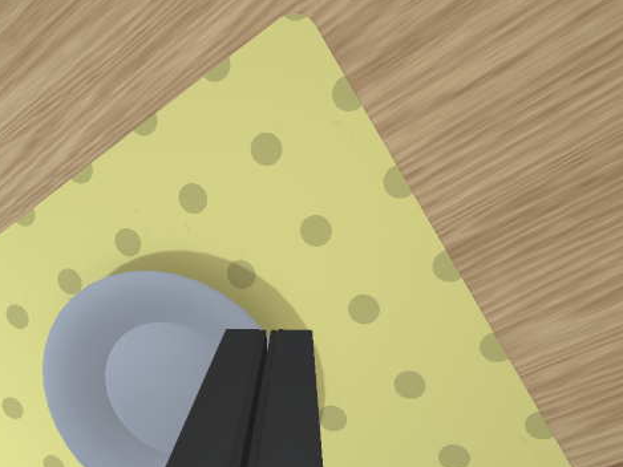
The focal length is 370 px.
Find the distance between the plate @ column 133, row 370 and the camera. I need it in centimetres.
25.9 centimetres
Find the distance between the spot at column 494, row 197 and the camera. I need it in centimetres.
20.6 centimetres
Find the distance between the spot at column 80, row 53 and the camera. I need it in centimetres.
22.7 centimetres
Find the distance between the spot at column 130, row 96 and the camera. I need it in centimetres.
22.7 centimetres
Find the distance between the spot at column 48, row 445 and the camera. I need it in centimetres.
28.9 centimetres
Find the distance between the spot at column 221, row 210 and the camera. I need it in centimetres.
23.1 centimetres
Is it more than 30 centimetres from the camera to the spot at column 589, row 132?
no
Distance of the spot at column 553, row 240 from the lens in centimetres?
20.6 centimetres
